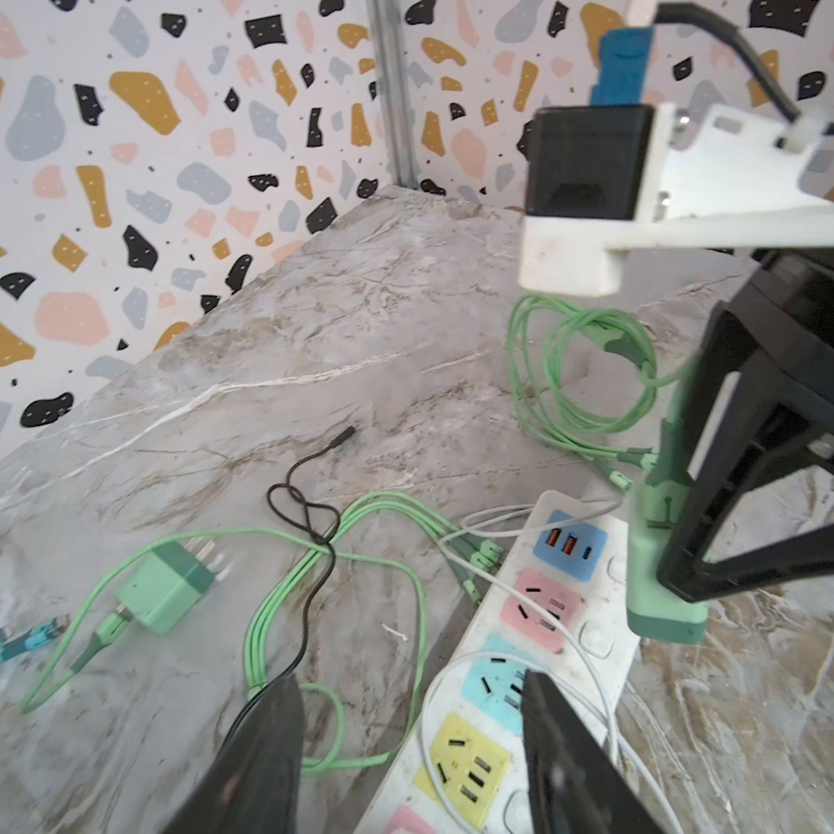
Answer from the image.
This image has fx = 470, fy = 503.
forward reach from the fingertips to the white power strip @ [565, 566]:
5.7 in.
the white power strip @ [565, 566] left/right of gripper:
Right.
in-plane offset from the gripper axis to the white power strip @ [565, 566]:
Right by 3.4 in / down by 3.8 in.
